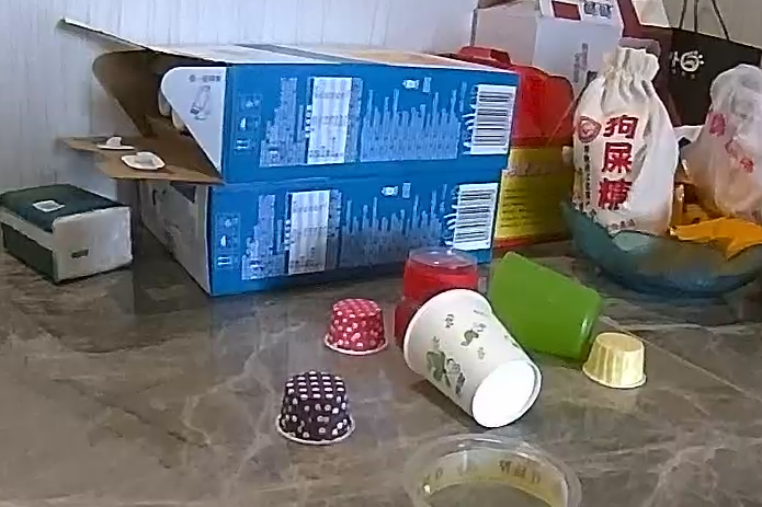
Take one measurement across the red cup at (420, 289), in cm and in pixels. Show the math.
Actual size ≈ 6.7 cm
Edges: (394, 309), (466, 256)
Size in the image = √((466 - 394)² + (309 - 256)²) = 89 px
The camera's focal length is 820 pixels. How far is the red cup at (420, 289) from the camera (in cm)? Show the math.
Depth = focal length · actual size / size in the image = 820 · 6.7 / 89 = 61.7 cm
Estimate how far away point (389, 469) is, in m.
0.469
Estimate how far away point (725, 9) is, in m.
1.126
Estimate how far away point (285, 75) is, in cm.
61.6
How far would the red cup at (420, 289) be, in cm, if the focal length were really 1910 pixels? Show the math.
Depth = focal length · actual size / size in the image = 1910 · 6.7 / 89 = 143.8 cm
